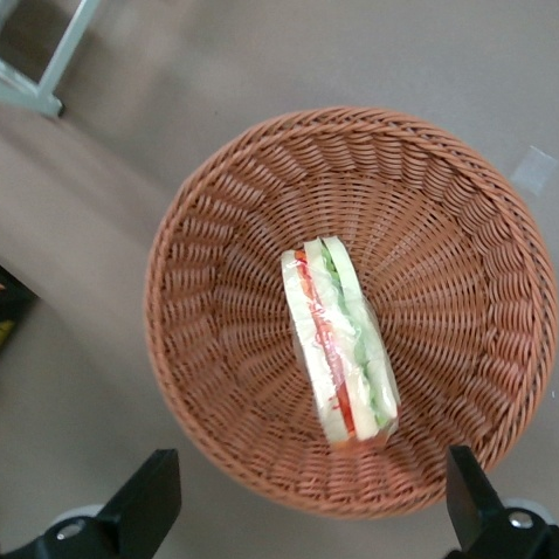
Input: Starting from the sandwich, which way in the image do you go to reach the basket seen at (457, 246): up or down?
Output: up
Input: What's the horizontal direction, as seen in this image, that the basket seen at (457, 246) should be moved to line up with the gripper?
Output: left
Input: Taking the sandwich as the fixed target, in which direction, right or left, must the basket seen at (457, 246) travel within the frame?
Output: left
